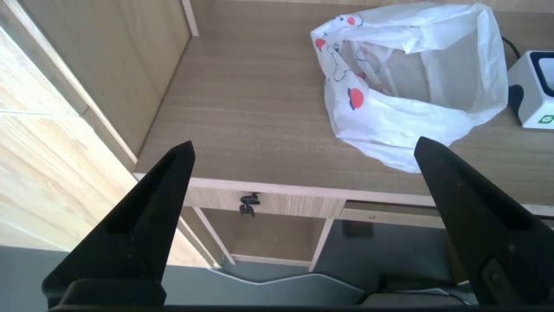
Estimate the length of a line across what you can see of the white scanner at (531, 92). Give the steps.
Real size ~ 12.4 cm
Endpoints: (531, 50), (531, 128)
Size in pixels = 128 - 50 = 78 px
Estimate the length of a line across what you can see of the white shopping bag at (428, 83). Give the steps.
Real size ~ 26.8 cm
Endpoints: (325, 104), (507, 68)
Size in pixels = sqrt((507 - 325)**2 + (104 - 68)**2) = 186 px
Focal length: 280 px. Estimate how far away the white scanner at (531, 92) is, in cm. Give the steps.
Distance = focal length * real size / size in pixels = 280 * 12.4 / 78 = 44.5 cm
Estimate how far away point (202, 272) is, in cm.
100.2
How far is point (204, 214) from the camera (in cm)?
61.4
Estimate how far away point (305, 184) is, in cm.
39.6
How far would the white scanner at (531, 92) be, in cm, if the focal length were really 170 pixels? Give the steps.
Distance = focal length * real size / size in pixels = 170 * 12.4 / 78 = 27.0 cm
